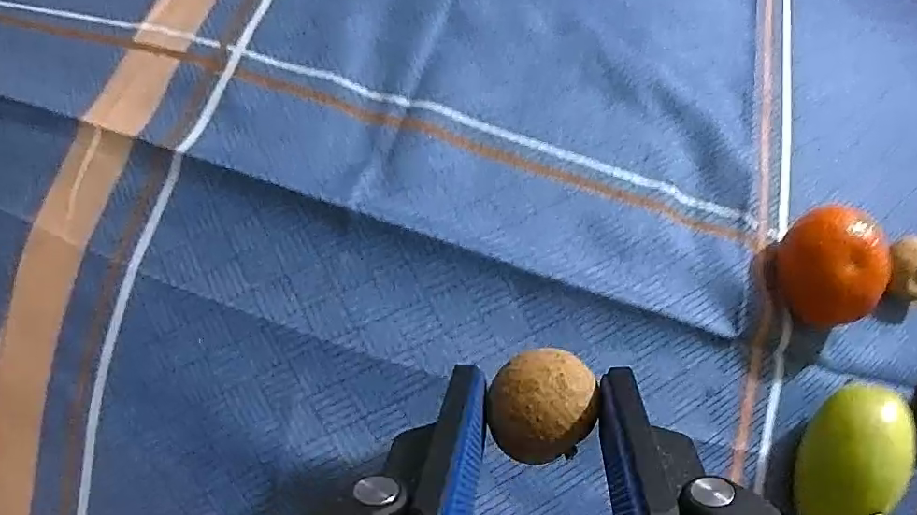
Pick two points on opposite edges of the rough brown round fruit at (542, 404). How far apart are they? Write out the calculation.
Physical span: about 2.4 cm
Endpoints: (542, 349), (542, 463)
Span in pixels = 463 - 349 = 114 px
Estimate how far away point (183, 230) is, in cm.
14.3
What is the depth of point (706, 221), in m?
0.181
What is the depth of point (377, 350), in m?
0.147
